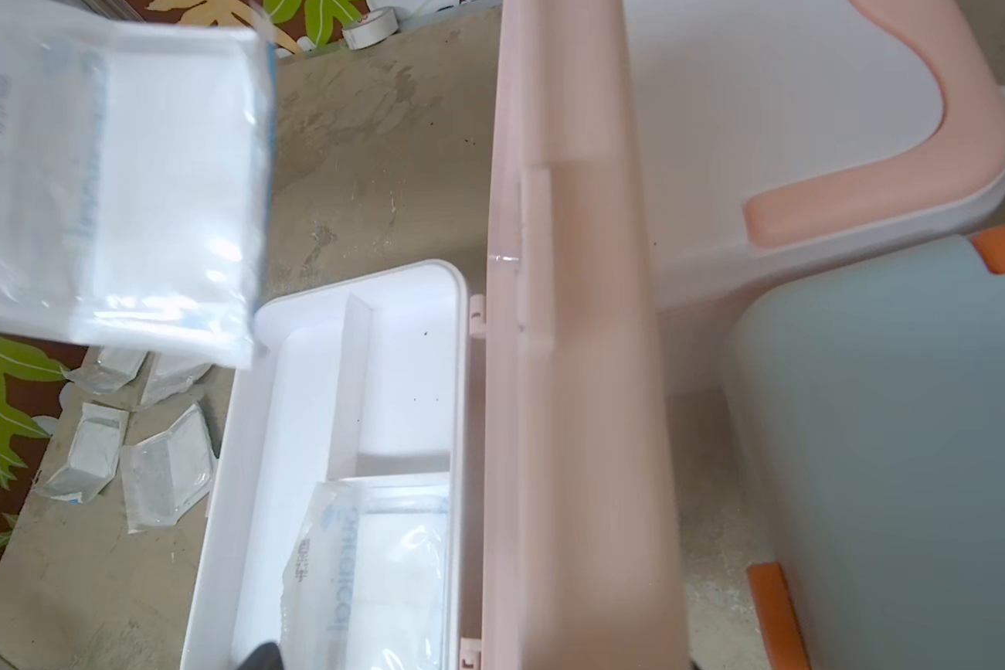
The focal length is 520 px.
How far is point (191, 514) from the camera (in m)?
0.488
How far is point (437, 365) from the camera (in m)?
0.289
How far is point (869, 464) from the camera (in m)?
0.153
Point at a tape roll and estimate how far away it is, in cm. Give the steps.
Pixel: (373, 29)
Edges: (347, 43), (394, 15)
Apparent size = √((394 - 347)² + (43 - 15)²) = 55 px
Real size ≈ 6.3 cm
Distance = focal length × real size / apparent size = 520 × 6.3 / 55 = 59.6 cm
